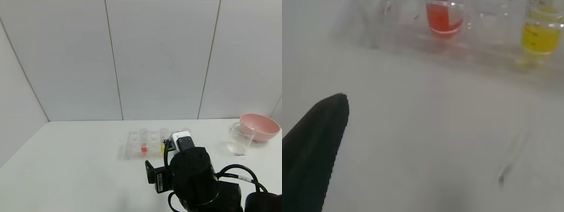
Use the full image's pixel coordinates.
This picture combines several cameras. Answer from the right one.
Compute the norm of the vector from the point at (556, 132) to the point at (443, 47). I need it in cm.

11.7 centimetres

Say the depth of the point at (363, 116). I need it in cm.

26.2 centimetres

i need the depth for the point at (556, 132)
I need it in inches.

9.2 inches

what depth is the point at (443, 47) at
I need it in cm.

28.4 centimetres

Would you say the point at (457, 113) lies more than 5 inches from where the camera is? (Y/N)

Y

